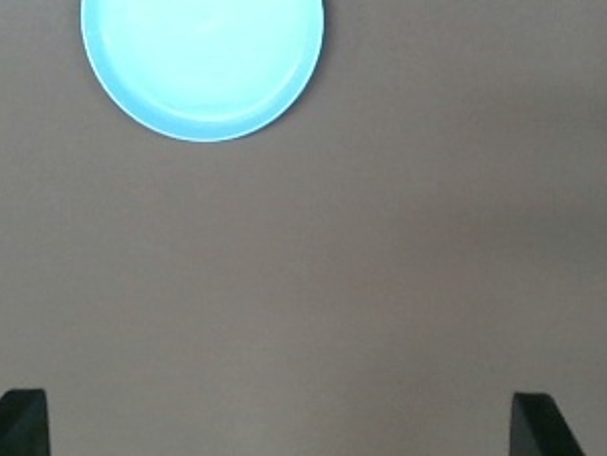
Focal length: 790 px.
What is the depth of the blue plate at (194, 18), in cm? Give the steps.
True size ~ 18.6 cm
Edges: (81, 18), (322, 18)
Size in the image = 322 - 81 = 241 px
Distance = focal length * true size / size in the image = 790 * 18.6 / 241 = 61.0 cm
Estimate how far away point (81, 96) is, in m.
0.63
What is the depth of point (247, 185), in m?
0.64
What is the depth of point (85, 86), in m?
0.63
